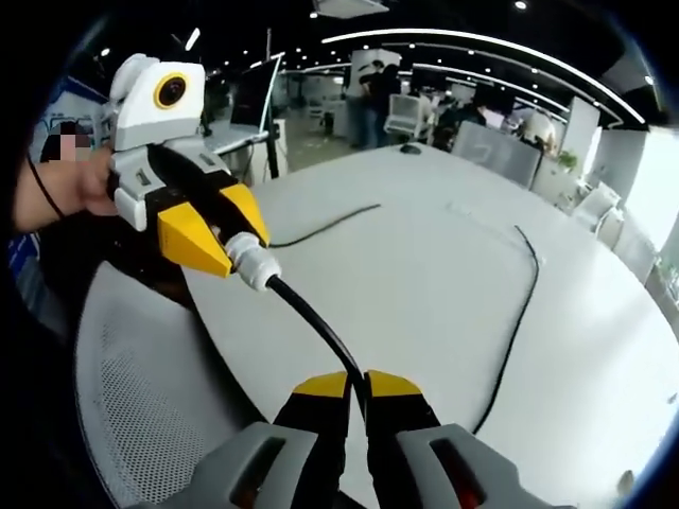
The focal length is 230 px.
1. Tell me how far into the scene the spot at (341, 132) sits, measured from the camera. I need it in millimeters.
Looks like 3613 millimetres.
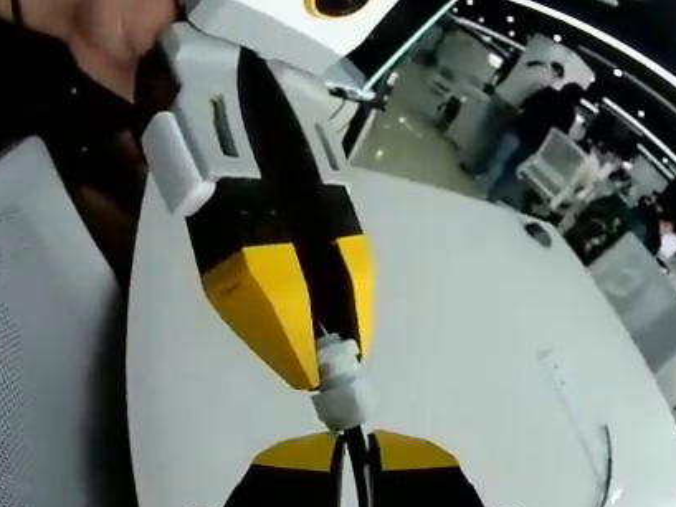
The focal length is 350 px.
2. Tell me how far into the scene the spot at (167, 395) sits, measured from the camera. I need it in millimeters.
Looks like 249 millimetres.
